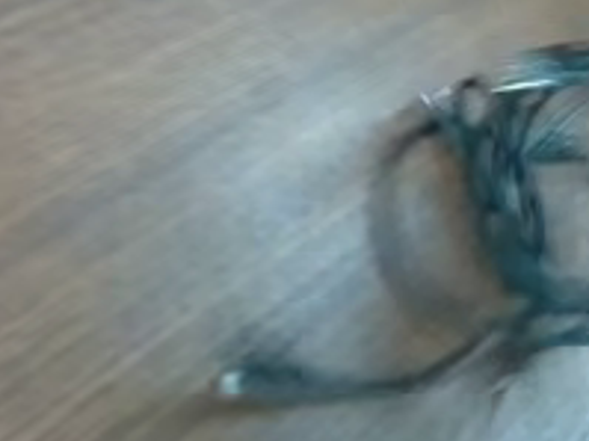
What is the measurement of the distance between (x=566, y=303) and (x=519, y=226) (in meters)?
0.039

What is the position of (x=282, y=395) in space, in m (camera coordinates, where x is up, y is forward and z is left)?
(-0.055, 0.309, 0.003)

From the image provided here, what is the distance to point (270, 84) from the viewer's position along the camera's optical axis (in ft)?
1.119

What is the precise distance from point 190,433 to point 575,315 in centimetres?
17.8

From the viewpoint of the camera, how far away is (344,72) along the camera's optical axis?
36.0 centimetres

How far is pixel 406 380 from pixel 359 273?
0.041 m

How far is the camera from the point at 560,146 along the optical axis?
1.357 feet

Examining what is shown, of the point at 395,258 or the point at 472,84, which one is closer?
the point at 395,258

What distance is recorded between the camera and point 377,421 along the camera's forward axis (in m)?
0.325

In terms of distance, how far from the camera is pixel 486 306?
0.366 metres

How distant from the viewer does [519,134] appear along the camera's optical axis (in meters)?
0.402

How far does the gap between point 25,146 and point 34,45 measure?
0.104 ft

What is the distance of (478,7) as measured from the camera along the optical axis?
0.409 meters

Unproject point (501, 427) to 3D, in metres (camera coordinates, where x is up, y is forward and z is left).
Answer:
(-0.078, 0.352, -0.078)

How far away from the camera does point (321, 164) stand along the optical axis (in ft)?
1.123

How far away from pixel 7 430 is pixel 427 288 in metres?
0.152

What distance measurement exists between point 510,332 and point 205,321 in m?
0.129

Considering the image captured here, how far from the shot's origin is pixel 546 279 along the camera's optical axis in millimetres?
386

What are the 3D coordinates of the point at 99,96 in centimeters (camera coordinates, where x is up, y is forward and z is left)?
(3.7, 30.7, 5.6)
